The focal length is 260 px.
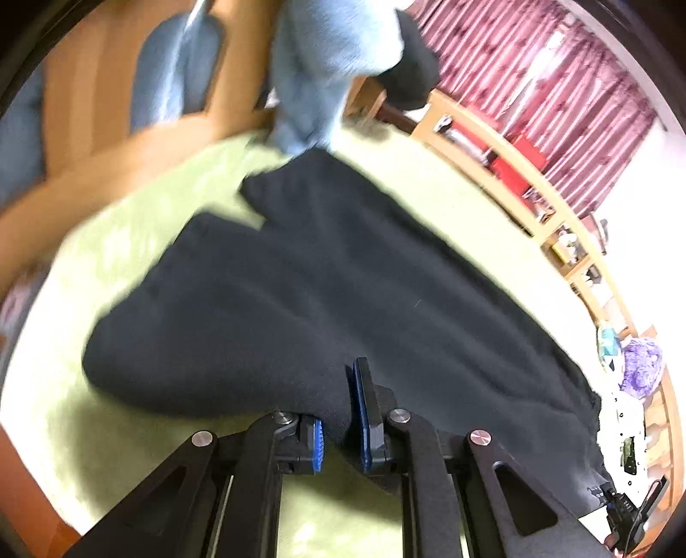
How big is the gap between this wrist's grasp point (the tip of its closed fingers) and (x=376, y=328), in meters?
0.108

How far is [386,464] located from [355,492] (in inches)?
5.33

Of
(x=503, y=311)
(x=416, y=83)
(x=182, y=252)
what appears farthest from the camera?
(x=416, y=83)

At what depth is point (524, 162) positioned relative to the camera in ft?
2.330

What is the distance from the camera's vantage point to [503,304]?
15.96 inches

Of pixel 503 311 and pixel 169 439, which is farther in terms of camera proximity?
pixel 503 311

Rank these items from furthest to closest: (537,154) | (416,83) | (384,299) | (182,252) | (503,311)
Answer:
(537,154) > (416,83) > (503,311) > (384,299) > (182,252)

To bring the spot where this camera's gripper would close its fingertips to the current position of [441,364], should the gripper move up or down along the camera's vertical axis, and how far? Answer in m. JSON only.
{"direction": "down", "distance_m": 0.029}

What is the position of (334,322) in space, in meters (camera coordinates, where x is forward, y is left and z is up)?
(0.212, 0.004, -0.019)

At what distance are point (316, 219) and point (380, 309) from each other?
0.134 m

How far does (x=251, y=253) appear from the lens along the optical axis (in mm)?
208

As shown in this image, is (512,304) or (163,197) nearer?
(163,197)

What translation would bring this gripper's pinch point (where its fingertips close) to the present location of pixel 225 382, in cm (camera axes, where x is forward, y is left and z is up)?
(0.5, 6.4, -1.2)

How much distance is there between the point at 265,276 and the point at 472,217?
26.28 inches

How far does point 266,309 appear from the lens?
6.90 inches

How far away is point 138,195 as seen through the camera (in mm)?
221

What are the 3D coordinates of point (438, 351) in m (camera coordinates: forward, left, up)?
(0.253, -0.101, -0.053)

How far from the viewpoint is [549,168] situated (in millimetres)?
1528

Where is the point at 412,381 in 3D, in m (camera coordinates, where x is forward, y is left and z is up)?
(0.215, -0.063, -0.071)

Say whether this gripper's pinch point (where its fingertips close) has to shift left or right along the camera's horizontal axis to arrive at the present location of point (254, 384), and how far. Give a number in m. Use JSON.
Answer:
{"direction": "left", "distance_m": 0.047}

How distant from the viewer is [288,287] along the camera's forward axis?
20.8 centimetres

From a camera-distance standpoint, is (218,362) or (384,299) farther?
(384,299)

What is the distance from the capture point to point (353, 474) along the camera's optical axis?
0.164 meters

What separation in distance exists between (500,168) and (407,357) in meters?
2.102

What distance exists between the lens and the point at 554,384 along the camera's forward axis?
34.0cm

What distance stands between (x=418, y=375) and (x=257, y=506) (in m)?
0.203

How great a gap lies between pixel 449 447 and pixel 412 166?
78.2 centimetres
